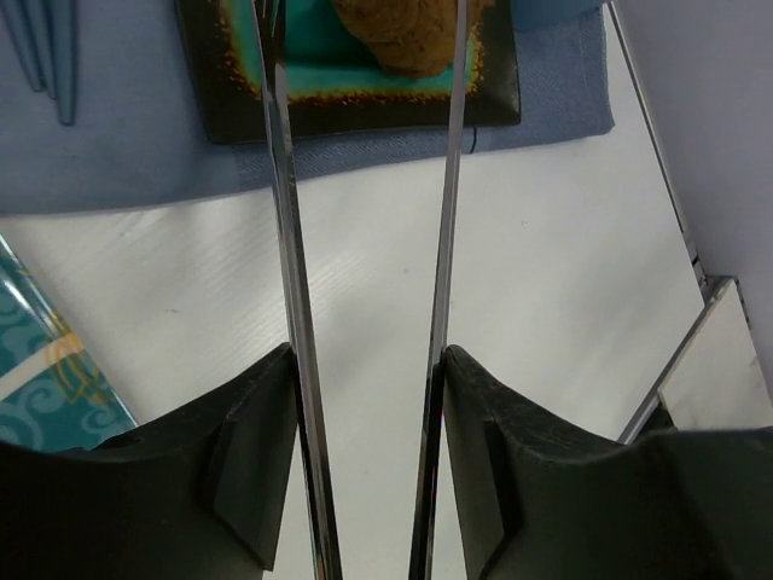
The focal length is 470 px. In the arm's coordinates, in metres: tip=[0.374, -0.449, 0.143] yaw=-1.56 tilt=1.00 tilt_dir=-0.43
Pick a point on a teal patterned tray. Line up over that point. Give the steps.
Teal patterned tray: pixel (60, 404)
Going straight down, the gripper lands at: (253, 323)
Offset right in the image: about -0.087 m
Offset up in the image: about -0.031 m
Image right, in the arm's axes = (cos(yaw), sin(yaw)) = (cos(-1.56), sin(-1.56)) = (0.011, -1.000)
Image up, in the arm's axes = (-sin(yaw), cos(yaw)) = (1.000, 0.011)
Move = offset right * image right + offset up * image up = -0.087 * (0.011, -1.000) + (-0.031) * (1.000, 0.011) = (-0.032, 0.087) m
Target = tip + move = (0.374, -0.449) + (-0.032, 0.087) = (0.342, -0.362) m
Distance to move = sqrt((-0.032)^2 + 0.087^2) = 0.093 m
Already lined up (within 0.02 m)? 0.093 >= 0.02, so no
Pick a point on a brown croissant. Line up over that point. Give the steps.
Brown croissant: pixel (408, 33)
Going straight down, the gripper lands at: (253, 323)
Offset right in the image: about 0.057 m
Offset up in the image: about 0.140 m
Image right, in the arm's axes = (cos(yaw), sin(yaw)) = (cos(-1.56), sin(-1.56)) = (0.011, -1.000)
Image up, in the arm's axes = (-sin(yaw), cos(yaw)) = (1.000, 0.011)
Move = offset right * image right + offset up * image up = 0.057 * (0.011, -1.000) + 0.140 * (1.000, 0.011) = (0.141, -0.055) m
Target = tip + move = (0.374, -0.449) + (0.141, -0.055) = (0.515, -0.504) m
Distance to move = sqrt(0.141^2 + (-0.055)^2) = 0.151 m
Already lined up (within 0.02 m)? 0.151 >= 0.02, so no
